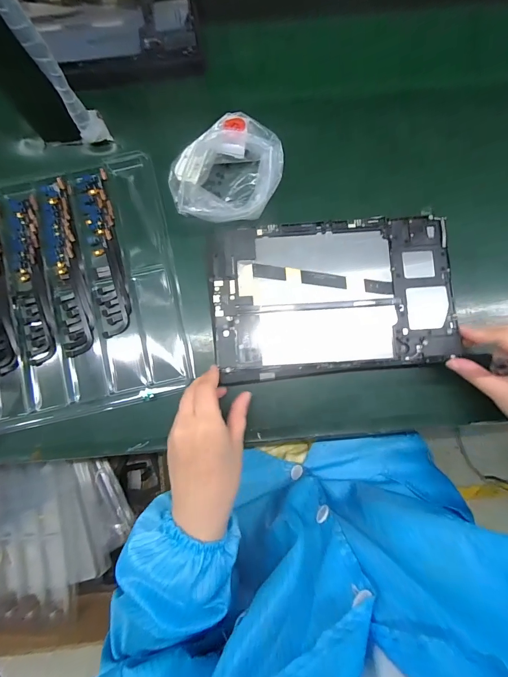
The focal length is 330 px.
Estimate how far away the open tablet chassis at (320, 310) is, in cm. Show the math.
Opposite edges: (210, 307), (451, 281)
Actual size: about 24.5 cm
Size in the image = sqrt((451 - 210)^2 + (307 - 281)^2) = 242 px
Distance from the camera = focal length * actual size / size in the image = 330 * 24.5 / 242 = 33.4 cm
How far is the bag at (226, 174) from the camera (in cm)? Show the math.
Opposite edges: (170, 168), (283, 168)
Actual size: about 12.0 cm
Size in the image = 283 - 170 = 113 px
Distance from the camera = focal length * actual size / size in the image = 330 * 12.0 / 113 = 35.0 cm
